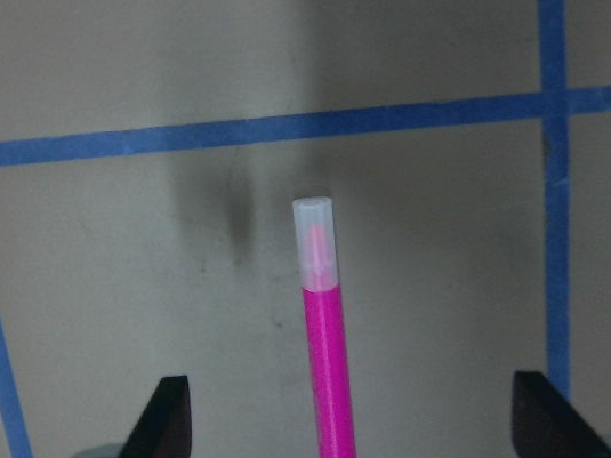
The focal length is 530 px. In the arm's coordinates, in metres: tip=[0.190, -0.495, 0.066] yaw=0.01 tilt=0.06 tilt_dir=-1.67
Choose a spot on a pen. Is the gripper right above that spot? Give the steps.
Pen: at (326, 377)
Spot straight below the gripper: (339, 311)
Error right in the image ≈ -0.005 m
Error up in the image ≈ -0.029 m
Image right, in the arm's axes = (cos(yaw), sin(yaw)) = (cos(0.01), sin(0.01)) = (1.000, 0.010)
Image up, in the arm's axes = (-sin(yaw), cos(yaw)) = (-0.010, 1.000)
Move = error right × image right + error up × image up = -0.005 × (1.000, 0.010) + (-0.029) × (-0.010, 1.000) = (-0.005, -0.029) m
New position = tip + move = (0.190, -0.495) + (-0.005, -0.029) = (0.185, -0.524) m
Distance to move = √((-0.005)² + (-0.029)²) = 0.029 m
Lined up (within 0.02 m)? 0.029 ≥ 0.02, so no
